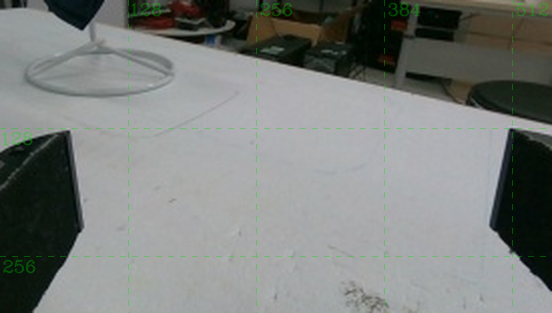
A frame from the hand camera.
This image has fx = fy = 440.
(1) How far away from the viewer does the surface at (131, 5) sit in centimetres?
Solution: Estimated at 288.0 cm.
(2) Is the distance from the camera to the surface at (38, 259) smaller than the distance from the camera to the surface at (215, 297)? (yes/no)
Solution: yes
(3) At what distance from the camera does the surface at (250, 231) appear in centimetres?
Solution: It's 21.8 cm away.
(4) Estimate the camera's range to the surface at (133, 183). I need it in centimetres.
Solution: Around 24.2 cm.
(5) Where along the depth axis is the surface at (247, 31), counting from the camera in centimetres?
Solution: 306.6 cm.
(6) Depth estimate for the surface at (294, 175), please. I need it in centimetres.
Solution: It's about 27.0 cm away.
